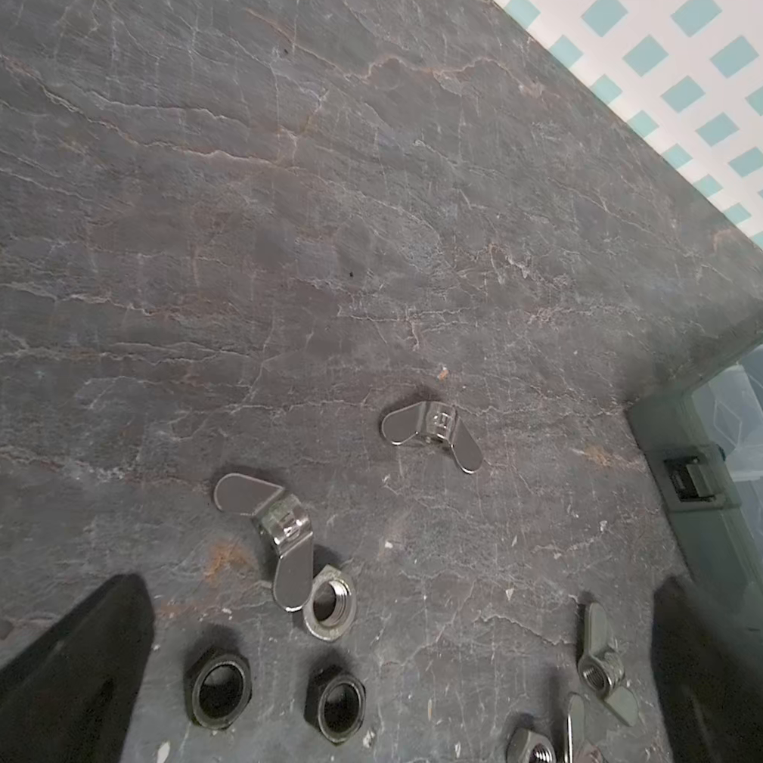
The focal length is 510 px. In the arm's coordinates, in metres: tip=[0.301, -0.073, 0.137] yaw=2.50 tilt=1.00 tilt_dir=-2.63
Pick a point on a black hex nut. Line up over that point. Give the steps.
Black hex nut: at (221, 681)
Going straight down, the gripper lands at: (209, 583)
Error right in the picture: about 0.007 m
Error up in the picture: about -0.030 m
Picture right, in the arm's axes = (cos(yaw), sin(yaw)) = (cos(2.50), sin(2.50)) = (-0.801, 0.598)
Picture up, in the arm's axes = (-sin(yaw), cos(yaw)) = (-0.598, -0.801)
Move = error right * picture right + error up * picture up = 0.007 * (-0.801, 0.598) + (-0.030) * (-0.598, -0.801) = (0.012, 0.028) m
Target = tip + move = (0.301, -0.073) + (0.012, 0.028) = (0.313, -0.045) m
Distance to move = sqrt(0.012^2 + 0.028^2) = 0.030 m
Lined up already (within 0.02 m)? 0.030 >= 0.02, so no
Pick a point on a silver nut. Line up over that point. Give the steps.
Silver nut: at (332, 603)
Going straight down, the gripper lands at: (209, 583)
Error right in the picture: about 0.051 m
Error up in the picture: about -0.008 m
Picture right, in the arm's axes = (cos(yaw), sin(yaw)) = (cos(2.50), sin(2.50)) = (-0.801, 0.598)
Picture up, in the arm's axes = (-sin(yaw), cos(yaw)) = (-0.598, -0.801)
Move = error right * picture right + error up * picture up = 0.051 * (-0.801, 0.598) + (-0.008) * (-0.598, -0.801) = (-0.036, 0.037) m
Target = tip + move = (0.301, -0.073) + (-0.036, 0.037) = (0.265, -0.036) m
Distance to move = sqrt((-0.036)^2 + 0.037^2) = 0.052 m
Lined up already (within 0.02 m)? 0.052 >= 0.02, so no
